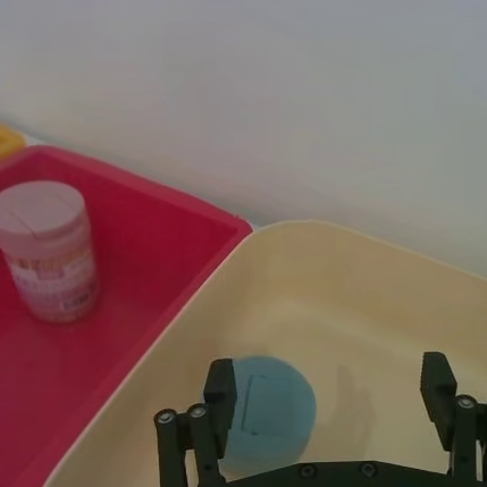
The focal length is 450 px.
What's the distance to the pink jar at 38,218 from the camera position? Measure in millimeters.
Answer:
The camera is separated from the pink jar at 38,218 by 245 mm.
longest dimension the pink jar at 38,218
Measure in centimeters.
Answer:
Measured along its longest side, the pink jar at 38,218 is about 8.9 cm.
